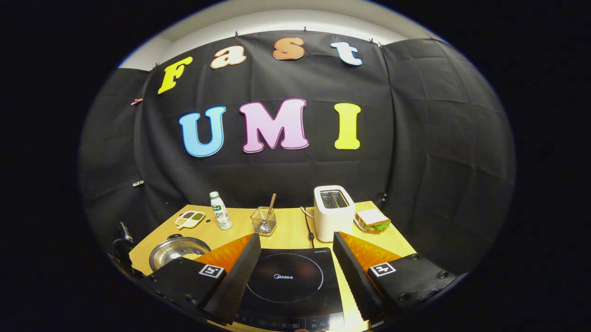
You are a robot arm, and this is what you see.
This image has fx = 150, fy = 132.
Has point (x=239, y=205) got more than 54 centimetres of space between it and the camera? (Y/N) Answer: Y.
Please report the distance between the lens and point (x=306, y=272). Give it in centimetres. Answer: 30 centimetres.
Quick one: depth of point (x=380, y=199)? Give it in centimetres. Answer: 96 centimetres.
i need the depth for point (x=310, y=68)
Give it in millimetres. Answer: 729 millimetres.
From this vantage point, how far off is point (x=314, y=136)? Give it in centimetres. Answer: 83 centimetres.
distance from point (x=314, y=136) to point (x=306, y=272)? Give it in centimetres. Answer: 75 centimetres.
